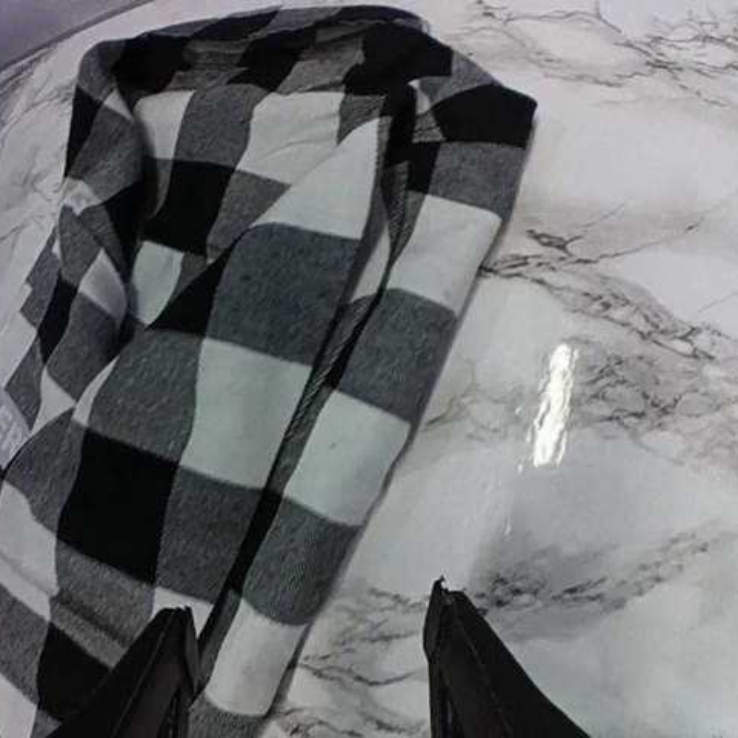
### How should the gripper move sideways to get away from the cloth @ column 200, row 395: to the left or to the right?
right

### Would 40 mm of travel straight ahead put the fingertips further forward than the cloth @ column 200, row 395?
no

